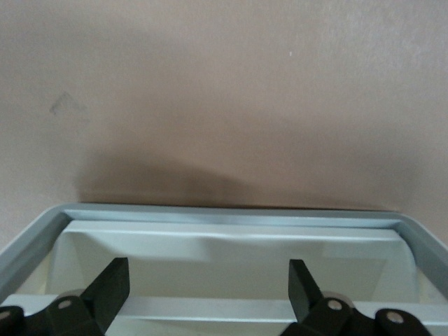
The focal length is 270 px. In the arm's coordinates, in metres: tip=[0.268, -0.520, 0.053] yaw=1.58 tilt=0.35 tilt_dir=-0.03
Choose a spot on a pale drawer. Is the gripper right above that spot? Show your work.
Pale drawer: at (231, 245)
Going straight down, the gripper lands at: (209, 273)
Error right in the image ≈ 0.014 m
Error up in the image ≈ -0.010 m (as if seen from straight overhead; perspective puts the point's pixel above the landing spot)
Image right, in the arm's axes = (cos(yaw), sin(yaw)) = (cos(1.58), sin(1.58)) = (-0.009, 1.000)
Image up, in the arm's axes = (-sin(yaw), cos(yaw)) = (-1.000, -0.009)
Move = error right × image right + error up × image up = 0.014 × (-0.009, 1.000) + (-0.010) × (-1.000, -0.009) = (0.010, 0.014) m
New position = tip + move = (0.268, -0.520) + (0.010, 0.014) = (0.278, -0.506) m
Length of the move = √(0.010² + 0.014²) = 0.017 m
Lined up (within 0.02 m)? 0.017 < 0.02, so yes
